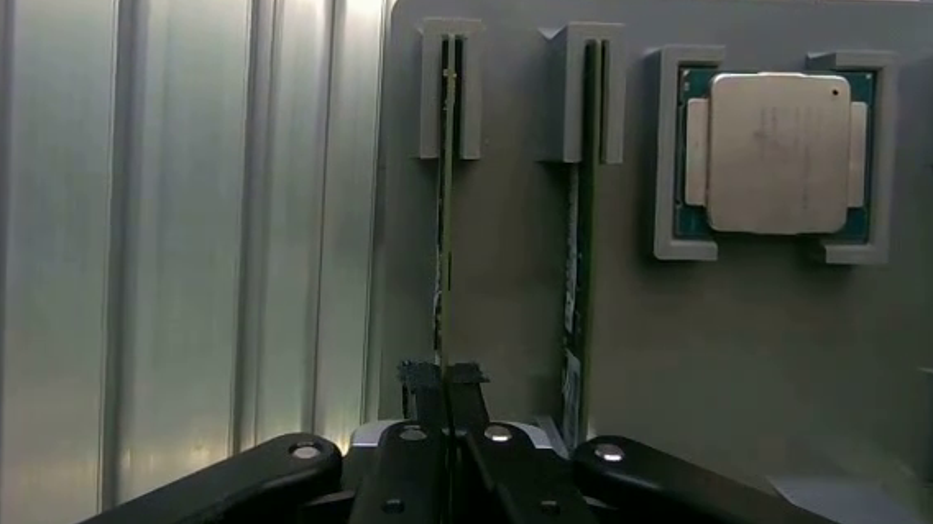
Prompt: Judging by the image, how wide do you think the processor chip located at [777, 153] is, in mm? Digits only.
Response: 51

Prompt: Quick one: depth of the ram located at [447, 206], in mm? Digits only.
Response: 164

